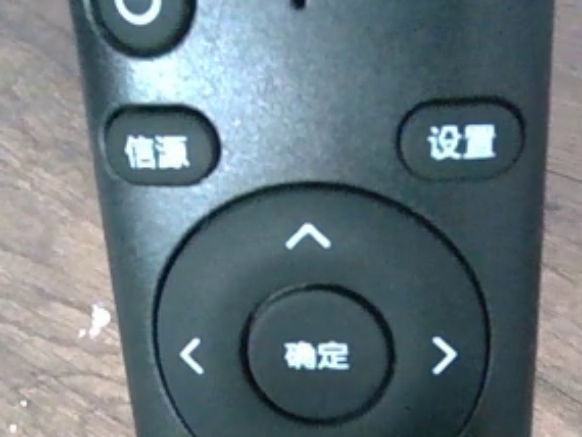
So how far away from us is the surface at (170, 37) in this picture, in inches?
2.7 inches

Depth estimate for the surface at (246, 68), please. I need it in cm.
6.8 centimeters

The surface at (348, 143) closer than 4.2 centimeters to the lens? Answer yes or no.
no

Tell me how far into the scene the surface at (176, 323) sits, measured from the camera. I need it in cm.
7.4 centimeters

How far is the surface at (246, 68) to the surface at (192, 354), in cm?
2.6 centimeters

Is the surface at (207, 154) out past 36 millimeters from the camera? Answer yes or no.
yes

